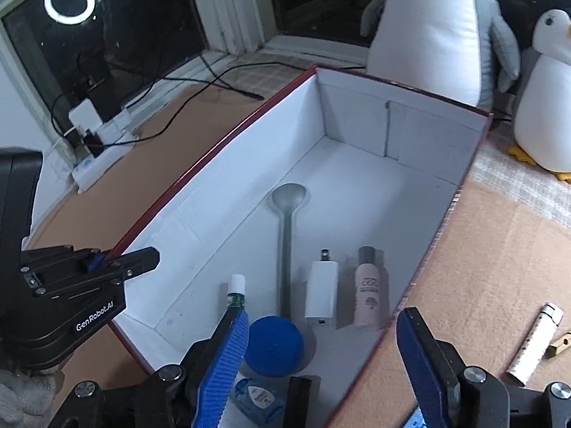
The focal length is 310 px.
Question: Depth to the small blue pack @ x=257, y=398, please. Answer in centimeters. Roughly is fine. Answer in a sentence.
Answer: The small blue pack @ x=257, y=398 is at a depth of 20 centimeters.

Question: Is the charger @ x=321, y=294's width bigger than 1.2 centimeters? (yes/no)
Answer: yes

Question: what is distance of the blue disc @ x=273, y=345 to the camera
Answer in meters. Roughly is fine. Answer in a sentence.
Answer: From where the picture was taken, the blue disc @ x=273, y=345 is about 0.23 meters away.

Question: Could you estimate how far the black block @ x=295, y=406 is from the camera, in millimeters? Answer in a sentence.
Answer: Relative to the camera, the black block @ x=295, y=406 sits at a depth of 203 millimeters.

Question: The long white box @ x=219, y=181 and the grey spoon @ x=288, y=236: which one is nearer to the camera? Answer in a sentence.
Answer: Of the long white box @ x=219, y=181 and the grey spoon @ x=288, y=236, the lower depth value goes to the long white box.

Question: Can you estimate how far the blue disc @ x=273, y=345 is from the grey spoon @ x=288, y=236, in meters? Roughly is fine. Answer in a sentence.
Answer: The direct distance between the grey spoon @ x=288, y=236 and the blue disc @ x=273, y=345 works out to 0.11 meters.

